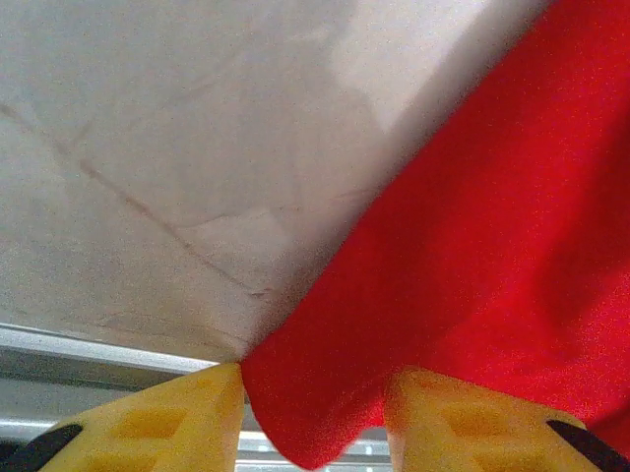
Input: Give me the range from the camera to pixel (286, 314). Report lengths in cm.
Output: Looks like 8.3 centimetres.
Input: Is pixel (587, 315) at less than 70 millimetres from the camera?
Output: no
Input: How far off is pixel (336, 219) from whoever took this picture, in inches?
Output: Looks like 2.8 inches.
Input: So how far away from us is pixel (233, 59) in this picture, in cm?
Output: Close to 5.0 centimetres.
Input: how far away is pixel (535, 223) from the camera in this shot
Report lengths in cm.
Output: It's about 7.4 centimetres away.
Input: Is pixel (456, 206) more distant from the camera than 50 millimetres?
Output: yes
